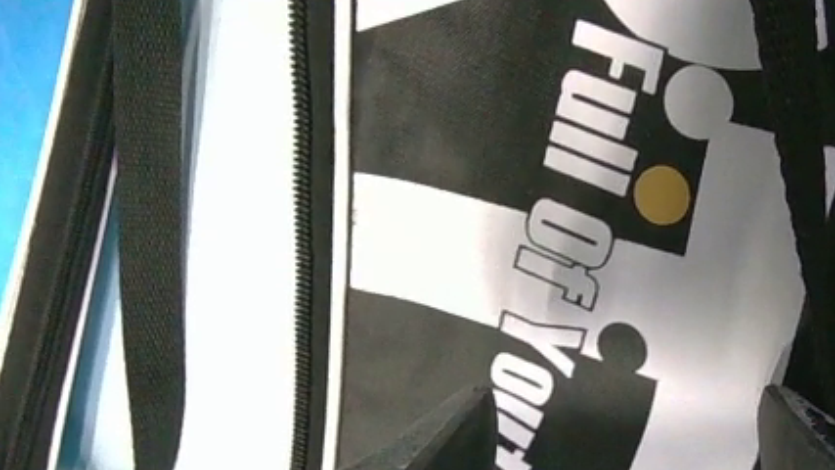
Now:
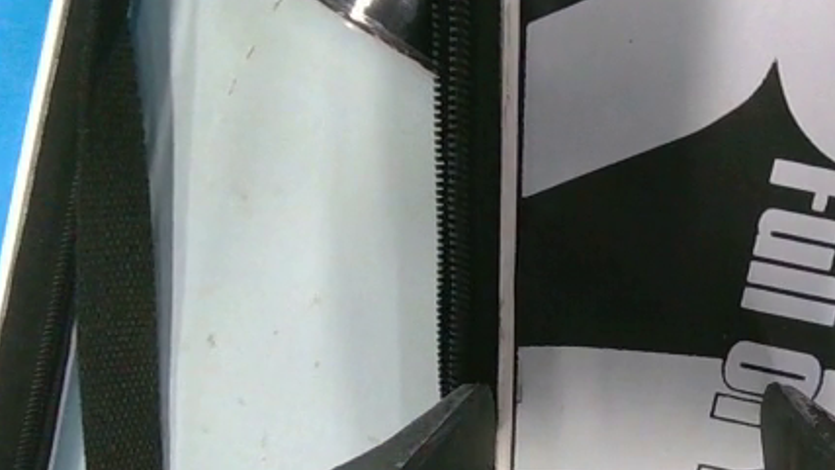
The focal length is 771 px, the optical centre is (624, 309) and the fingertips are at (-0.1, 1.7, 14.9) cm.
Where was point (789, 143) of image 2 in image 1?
[589, 5]
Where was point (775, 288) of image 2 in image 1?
[574, 151]
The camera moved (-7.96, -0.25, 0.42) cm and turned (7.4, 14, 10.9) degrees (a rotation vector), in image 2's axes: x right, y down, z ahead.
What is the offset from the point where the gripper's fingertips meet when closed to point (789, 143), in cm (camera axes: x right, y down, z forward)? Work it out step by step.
Match in image 1: (589, 5)
Lens distortion: small
Corrected for the turn = (589, 5) rotated by (-7.4, -14, -10.9) degrees = (351, 133)
Shift in x = 351 - 789 = -438 px
Pixels from centre = 351 - 624 = -273 px
Depth = (focal length · move right - pixels from centre · move ahead) / shift = (771 · (-7.96) - (-273) · 0.42) / (-438) = (-6137.16 - (-114.66)) / (-438) = -6022.5 / (-438) = 13.8 cm
Right of the camera = (x - centre x) · depth / focal length = (789 - 624) · 13.8 / 771 = 3.0 cm
Down from the camera = (y - centre y) · depth / focal length = (143 - 309) · 13.8 / 771 = -3.0 cm
Offset = (right, down, depth) - fingertips = (3.0, -3.0, 13.8) - (-0.1, 1.7, 14.9) = (3.1, -4.7, -1.1) cm
Between the fingers? no
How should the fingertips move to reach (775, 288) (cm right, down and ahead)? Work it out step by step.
Match in image 1: (574, 151)
Lens distortion: small
Corrected for the turn = (574, 151) rotated by (-7.4, -14, -10.9) degrees = (360, 278)
Shift in x = 360 - 775 = -415 px
Pixels from centre = 360 - 624 = -264 px
Depth = (focal length · move right - pixels from centre · move ahead) / shift = (771 · (-7.96) - (-264) · 0.42) / (-415) = (-6137.16 - (-110.88)) / (-415) = -6026.28 / (-415) = 14.5 cm
Right of the camera = (x - centre x) · depth / focal length = (775 - 624) · 14.5 / 771 = 2.8 cm
Down from the camera = (y - centre y) · depth / focal length = (288 - 309) · 14.5 / 771 = -0.4 cm
Offset = (right, down, depth) - fingertips = (2.8, -0.4, 14.5) - (-0.1, 1.7, 14.9) = (2.9, -2.1, -0.4) cm
Between the fingers? maybe
